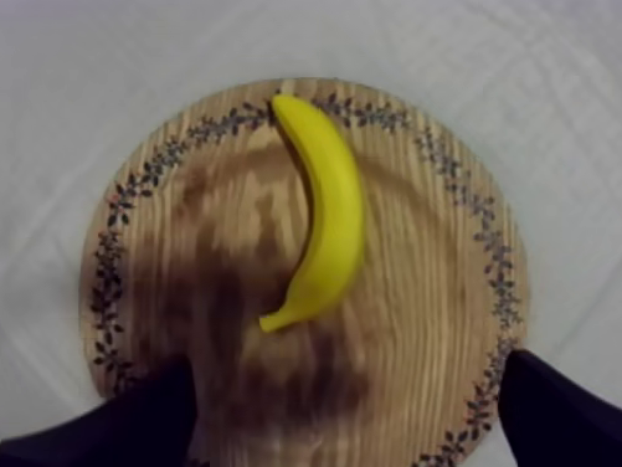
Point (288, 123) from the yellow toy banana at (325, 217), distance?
69 mm
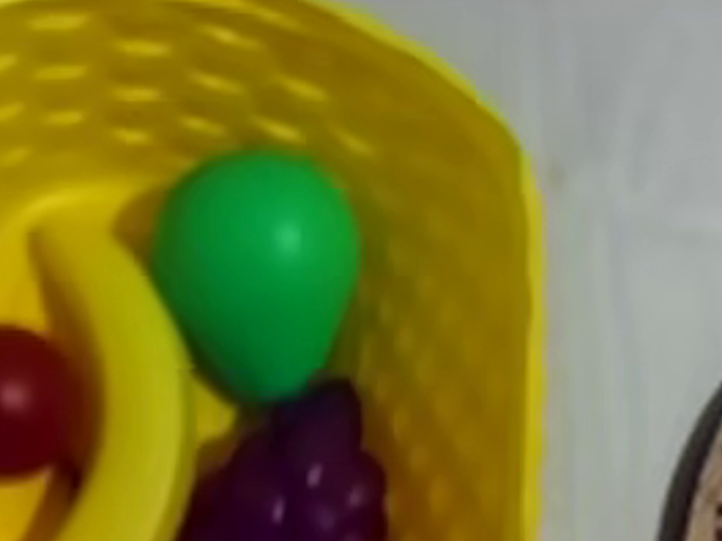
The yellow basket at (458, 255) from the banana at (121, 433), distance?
115 mm
